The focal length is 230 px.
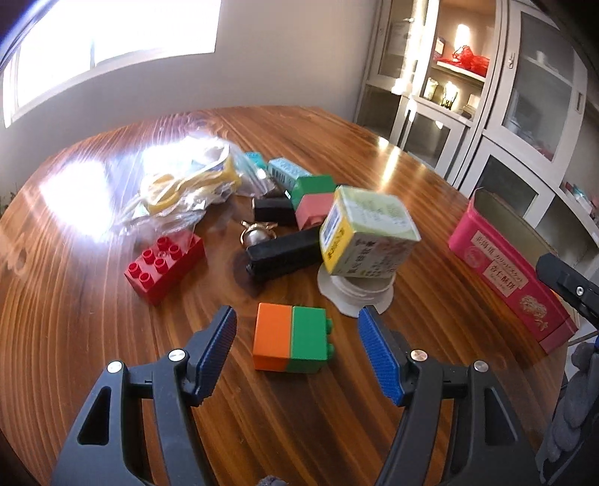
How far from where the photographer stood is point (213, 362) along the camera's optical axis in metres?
0.078

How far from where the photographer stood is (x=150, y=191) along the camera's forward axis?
0.545ft

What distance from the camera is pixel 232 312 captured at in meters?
0.109

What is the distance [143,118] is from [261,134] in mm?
917

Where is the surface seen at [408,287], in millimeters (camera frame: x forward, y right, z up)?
(189, 103, -34)

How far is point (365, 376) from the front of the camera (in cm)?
13.0

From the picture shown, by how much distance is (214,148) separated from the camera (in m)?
0.199

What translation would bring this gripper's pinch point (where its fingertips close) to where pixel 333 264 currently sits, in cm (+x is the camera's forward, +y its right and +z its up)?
(1.8, 2.5, 2.5)

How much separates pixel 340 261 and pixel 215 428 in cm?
12.9

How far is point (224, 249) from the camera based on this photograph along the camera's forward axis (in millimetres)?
192

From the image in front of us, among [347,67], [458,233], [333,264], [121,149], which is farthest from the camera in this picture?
[347,67]

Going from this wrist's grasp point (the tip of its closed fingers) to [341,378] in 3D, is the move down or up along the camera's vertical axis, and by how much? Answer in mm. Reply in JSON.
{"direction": "down", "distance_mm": 48}

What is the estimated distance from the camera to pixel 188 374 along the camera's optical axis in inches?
2.55

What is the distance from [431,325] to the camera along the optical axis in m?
0.162

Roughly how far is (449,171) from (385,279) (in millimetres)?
1131

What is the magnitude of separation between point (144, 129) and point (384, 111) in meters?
1.480

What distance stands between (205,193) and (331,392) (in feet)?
0.580

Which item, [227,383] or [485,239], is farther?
[485,239]

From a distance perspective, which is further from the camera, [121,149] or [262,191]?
[121,149]

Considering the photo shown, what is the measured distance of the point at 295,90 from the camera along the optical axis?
43.15 inches

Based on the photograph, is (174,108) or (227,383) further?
(174,108)

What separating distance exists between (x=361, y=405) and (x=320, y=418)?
2.7 cm

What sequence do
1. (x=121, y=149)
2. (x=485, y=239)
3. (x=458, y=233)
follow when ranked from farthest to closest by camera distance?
1. (x=121, y=149)
2. (x=458, y=233)
3. (x=485, y=239)

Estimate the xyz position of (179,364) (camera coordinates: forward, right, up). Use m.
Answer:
(0.065, -0.040, -0.040)

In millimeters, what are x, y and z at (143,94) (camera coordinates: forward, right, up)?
(742, -743, 763)

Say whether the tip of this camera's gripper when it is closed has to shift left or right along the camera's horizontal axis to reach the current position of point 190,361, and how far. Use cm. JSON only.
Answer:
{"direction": "left", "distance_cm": 3.7}

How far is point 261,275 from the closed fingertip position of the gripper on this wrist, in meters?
0.047
